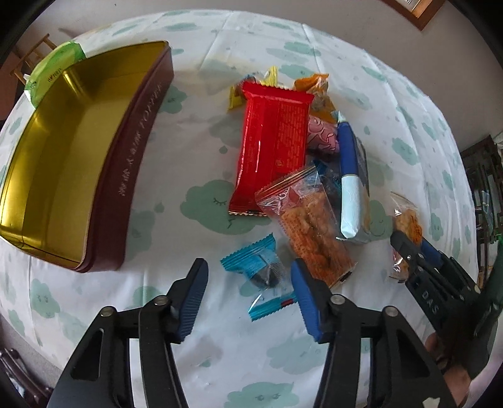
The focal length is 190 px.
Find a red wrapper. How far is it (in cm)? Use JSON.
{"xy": [273, 147], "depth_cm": 14.2}
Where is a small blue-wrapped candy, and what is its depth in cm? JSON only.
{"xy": [256, 267], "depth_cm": 12.3}
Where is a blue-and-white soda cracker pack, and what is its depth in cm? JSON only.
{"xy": [350, 176], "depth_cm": 13.7}
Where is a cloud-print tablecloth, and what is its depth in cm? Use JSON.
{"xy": [189, 151], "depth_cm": 15.9}
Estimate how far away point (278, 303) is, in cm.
12.3
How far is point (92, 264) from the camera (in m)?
0.084
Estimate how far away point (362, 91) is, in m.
0.233
